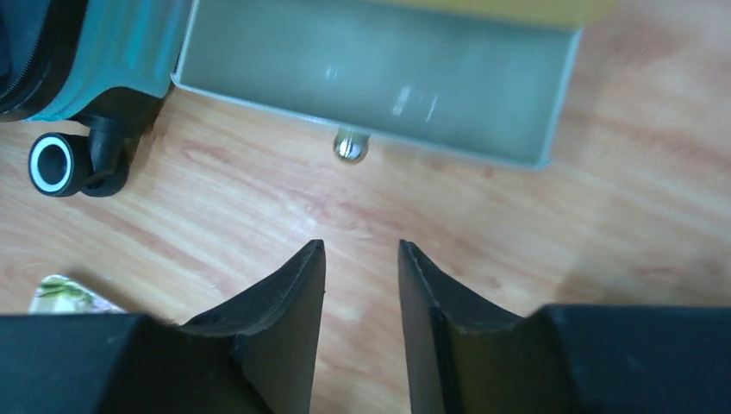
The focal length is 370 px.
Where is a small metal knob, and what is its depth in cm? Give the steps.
Position in the image: (349, 147)
Edges: (333, 143), (366, 151)
Size in pixels = √((366 − 333)² + (151 − 143)²) = 34 px
Actual size ≈ 2.1 cm
Depth = focal length × actual size ÷ size in pixels = 370 × 2.1 ÷ 34 = 22.9 cm
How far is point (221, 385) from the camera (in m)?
0.050
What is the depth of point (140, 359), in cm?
3.2
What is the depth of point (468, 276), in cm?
28.1
